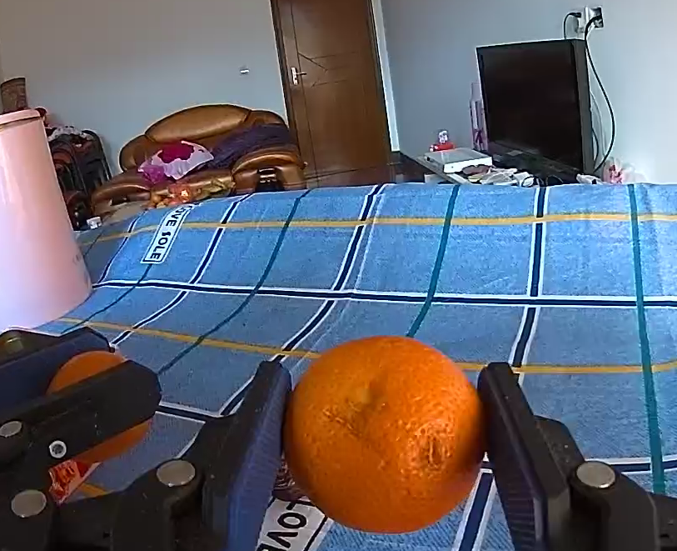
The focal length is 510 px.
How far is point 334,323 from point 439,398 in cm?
28.2

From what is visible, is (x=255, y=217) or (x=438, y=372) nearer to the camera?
(x=438, y=372)

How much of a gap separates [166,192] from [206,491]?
3.08 metres

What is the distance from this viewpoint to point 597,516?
0.07 m

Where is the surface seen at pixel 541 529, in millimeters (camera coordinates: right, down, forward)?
(31, 41, 69)

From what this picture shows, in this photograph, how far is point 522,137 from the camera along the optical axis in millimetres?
1842

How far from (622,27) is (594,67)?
0.721 ft

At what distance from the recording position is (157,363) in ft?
1.19

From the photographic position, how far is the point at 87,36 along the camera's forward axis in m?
3.73

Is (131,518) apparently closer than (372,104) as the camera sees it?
Yes

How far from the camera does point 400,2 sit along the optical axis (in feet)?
11.65

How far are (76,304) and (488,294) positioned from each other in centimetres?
42.0

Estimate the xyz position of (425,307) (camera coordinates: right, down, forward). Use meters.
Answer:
(0.064, 0.024, 0.375)

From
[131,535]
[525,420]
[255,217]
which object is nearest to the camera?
[131,535]

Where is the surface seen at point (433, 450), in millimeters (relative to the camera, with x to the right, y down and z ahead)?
(18, 35, 97)

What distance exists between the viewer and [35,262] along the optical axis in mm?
462

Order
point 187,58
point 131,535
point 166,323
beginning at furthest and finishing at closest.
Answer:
point 187,58
point 166,323
point 131,535

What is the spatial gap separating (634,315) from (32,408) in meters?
0.34

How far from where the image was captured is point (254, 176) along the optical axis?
3381 millimetres

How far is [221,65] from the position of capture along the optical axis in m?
4.06

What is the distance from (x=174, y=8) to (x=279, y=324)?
4.33 m

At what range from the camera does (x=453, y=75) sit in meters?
2.85
